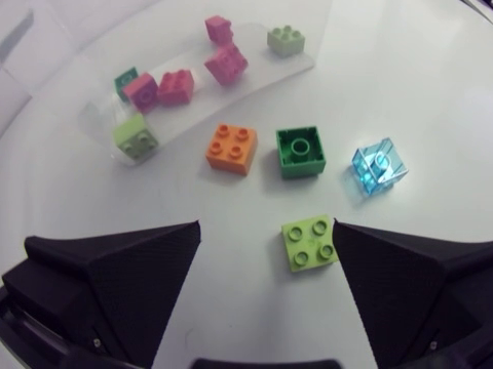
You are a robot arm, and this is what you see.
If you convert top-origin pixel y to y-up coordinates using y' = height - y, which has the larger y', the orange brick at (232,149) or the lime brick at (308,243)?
The orange brick
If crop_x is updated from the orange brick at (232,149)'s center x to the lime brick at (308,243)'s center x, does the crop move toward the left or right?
Right
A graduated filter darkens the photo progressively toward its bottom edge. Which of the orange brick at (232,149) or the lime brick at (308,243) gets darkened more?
The lime brick
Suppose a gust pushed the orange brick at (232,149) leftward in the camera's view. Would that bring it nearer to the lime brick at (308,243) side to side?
No
